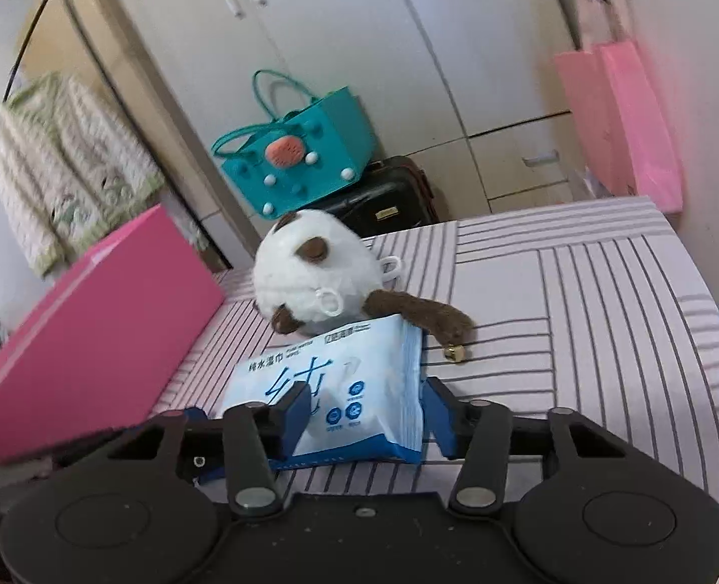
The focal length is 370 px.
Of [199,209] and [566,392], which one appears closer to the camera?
[566,392]

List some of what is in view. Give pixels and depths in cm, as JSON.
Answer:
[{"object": "white plush toy", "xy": [314, 274], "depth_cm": 19.3}, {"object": "small gold bell", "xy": [455, 353], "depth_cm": 16.7}, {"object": "teal tote bag", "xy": [299, 164], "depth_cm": 79.7}, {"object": "black suitcase", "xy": [389, 204], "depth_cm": 79.5}, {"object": "striped desk", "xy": [594, 309], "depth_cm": 15.4}]

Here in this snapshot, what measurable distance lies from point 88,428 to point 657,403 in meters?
0.32

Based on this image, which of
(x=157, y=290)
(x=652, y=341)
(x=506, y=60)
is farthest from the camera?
(x=506, y=60)

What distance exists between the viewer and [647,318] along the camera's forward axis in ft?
0.44

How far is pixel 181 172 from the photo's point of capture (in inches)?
47.11

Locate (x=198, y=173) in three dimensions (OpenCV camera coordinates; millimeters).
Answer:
(-569, -423, 1195)

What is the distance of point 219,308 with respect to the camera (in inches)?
13.07

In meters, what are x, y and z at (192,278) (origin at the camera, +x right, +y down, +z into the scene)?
(-0.148, -0.013, 0.309)

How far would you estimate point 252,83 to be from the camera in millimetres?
861

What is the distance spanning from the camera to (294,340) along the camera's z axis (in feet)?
0.79

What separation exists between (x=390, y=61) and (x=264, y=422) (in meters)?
0.91

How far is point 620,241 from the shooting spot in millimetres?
178

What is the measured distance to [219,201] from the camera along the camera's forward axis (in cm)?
126.7

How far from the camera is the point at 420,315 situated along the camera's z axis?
0.607 feet

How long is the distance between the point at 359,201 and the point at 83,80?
3.826 ft

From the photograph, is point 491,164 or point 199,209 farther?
point 199,209

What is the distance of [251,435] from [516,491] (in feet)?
0.29
